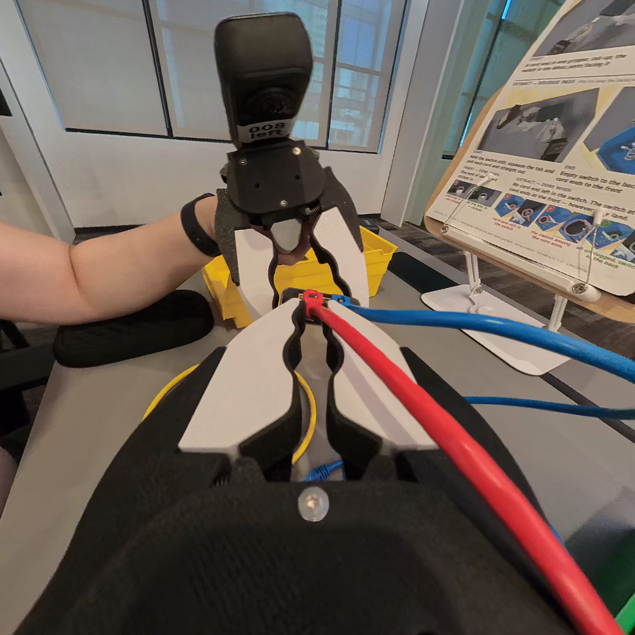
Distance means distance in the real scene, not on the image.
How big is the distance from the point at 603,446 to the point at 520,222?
28.0 cm

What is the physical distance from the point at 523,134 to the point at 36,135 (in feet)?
9.732

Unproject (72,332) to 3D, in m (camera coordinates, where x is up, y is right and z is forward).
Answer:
(-0.019, -0.307, 0.334)

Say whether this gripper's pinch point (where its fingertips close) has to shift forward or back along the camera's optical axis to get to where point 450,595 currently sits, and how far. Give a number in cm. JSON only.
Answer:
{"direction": "back", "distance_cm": 10.5}

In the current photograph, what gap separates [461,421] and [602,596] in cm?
22.2

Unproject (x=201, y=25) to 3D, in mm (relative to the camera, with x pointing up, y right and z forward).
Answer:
(2214, -879, 2021)

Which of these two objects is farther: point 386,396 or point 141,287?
point 141,287

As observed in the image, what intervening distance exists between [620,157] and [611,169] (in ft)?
0.038

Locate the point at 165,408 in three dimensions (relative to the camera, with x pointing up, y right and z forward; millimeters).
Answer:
(-25, -42, 73)

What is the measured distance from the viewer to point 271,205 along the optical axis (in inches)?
7.57

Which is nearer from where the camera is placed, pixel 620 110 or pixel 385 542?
pixel 385 542

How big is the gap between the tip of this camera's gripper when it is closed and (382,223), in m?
3.673

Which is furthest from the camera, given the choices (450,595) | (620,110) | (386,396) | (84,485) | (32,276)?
(620,110)

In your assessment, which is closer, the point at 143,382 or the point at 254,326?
the point at 254,326

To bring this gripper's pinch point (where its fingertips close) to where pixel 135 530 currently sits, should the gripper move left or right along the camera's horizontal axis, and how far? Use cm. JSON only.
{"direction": "left", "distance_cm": 3.3}

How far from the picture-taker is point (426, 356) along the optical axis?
15.33 inches

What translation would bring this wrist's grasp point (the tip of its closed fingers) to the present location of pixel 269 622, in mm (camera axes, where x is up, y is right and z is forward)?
(-50, -6, -107)

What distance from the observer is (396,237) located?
80.1 centimetres

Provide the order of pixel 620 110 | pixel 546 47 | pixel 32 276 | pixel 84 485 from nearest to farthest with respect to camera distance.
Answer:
pixel 84 485
pixel 32 276
pixel 620 110
pixel 546 47

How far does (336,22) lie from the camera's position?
239.3cm

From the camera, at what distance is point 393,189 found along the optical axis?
3.421 m

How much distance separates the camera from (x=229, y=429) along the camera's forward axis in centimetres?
6.8

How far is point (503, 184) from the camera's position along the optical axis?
376mm

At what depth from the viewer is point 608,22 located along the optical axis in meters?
0.313

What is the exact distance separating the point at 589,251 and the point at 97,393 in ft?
1.860

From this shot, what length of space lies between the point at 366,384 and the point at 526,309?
0.603m

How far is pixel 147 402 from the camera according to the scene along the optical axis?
0.945ft
